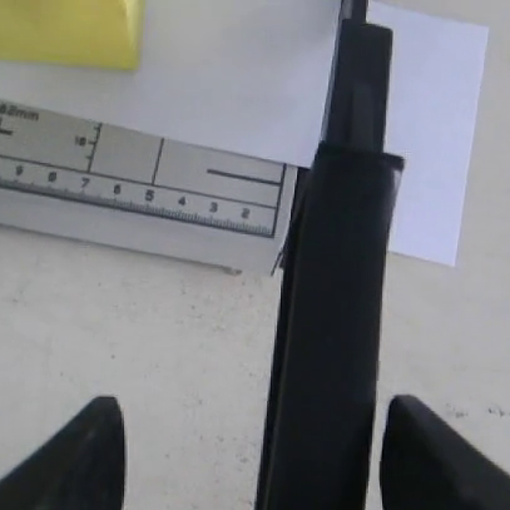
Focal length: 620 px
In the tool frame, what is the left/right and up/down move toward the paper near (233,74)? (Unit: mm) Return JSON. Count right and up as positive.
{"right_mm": -6, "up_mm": 62}
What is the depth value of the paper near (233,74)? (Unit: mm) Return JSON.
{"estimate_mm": 203}
